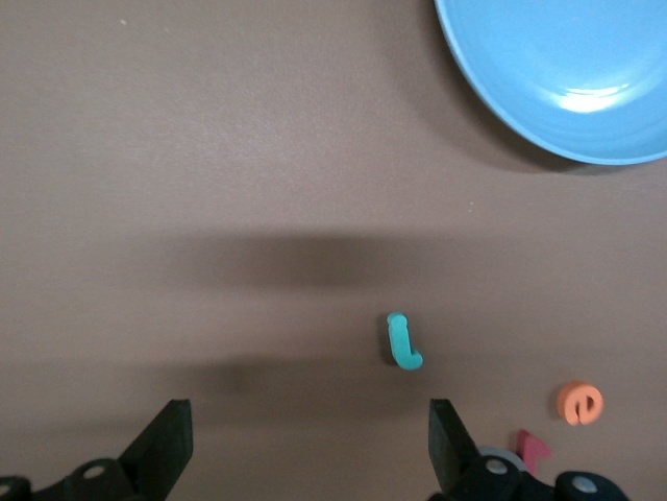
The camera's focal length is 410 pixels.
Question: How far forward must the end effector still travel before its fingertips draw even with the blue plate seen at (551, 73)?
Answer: Approx. 6.5 cm.

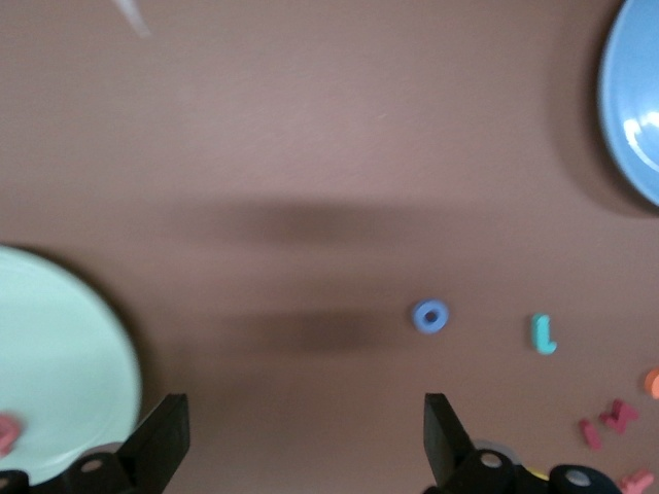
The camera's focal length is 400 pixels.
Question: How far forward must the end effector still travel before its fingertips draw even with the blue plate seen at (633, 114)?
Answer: Approx. 13.1 cm.

